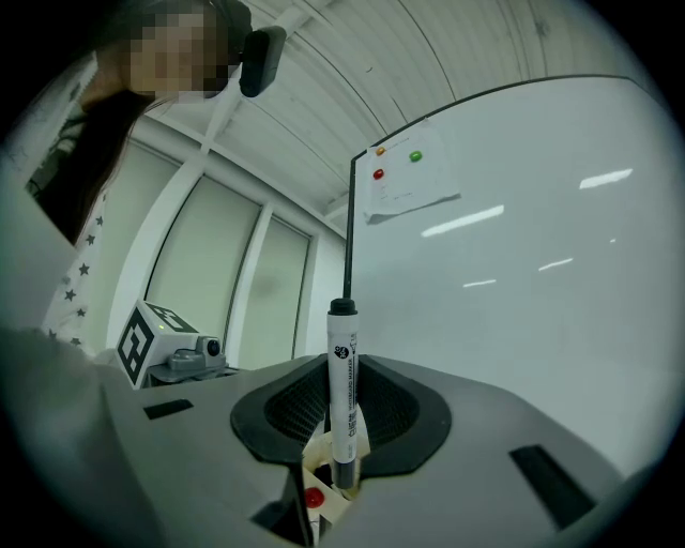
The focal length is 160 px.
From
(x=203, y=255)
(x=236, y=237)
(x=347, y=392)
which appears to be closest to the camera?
(x=347, y=392)

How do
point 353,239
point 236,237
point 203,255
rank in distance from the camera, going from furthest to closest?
point 236,237 → point 203,255 → point 353,239

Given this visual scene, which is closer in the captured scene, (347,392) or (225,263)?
(347,392)

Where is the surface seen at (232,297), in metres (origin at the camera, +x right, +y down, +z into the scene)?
(-1.033, 0.225, 1.334)

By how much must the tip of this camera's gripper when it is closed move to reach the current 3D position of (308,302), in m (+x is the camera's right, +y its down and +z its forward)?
(-0.388, 0.284, 1.705)

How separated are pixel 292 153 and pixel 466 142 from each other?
160.3 cm

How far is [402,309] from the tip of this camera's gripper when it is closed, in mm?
161

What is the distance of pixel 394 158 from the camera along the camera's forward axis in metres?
0.347

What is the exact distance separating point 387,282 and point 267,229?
171.3 centimetres

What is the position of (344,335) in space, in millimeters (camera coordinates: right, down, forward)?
(0, 36, 89)

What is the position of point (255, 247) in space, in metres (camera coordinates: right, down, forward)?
(-0.847, -0.242, 1.435)

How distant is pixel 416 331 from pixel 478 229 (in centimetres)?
17.1

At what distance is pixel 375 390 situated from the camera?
7.6 cm

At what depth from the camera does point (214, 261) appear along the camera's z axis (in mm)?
1238

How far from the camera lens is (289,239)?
183.9 cm

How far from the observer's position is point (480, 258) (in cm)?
17.7

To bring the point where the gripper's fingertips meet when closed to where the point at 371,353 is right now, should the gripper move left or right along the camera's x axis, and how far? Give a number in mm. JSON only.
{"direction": "right", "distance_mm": 53}

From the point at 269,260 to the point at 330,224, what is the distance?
0.876 m

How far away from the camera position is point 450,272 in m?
0.202

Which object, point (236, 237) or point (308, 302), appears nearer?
point (236, 237)

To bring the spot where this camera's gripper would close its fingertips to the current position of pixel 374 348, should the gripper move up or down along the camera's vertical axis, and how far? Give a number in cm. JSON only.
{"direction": "down", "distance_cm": 6.9}

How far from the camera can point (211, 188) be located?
122.1cm

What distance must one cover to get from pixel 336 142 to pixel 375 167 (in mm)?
1251

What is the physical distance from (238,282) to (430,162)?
1642 mm

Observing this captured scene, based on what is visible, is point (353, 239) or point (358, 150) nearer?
point (353, 239)

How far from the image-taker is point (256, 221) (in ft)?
5.114

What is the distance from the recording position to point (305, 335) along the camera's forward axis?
5.617 ft
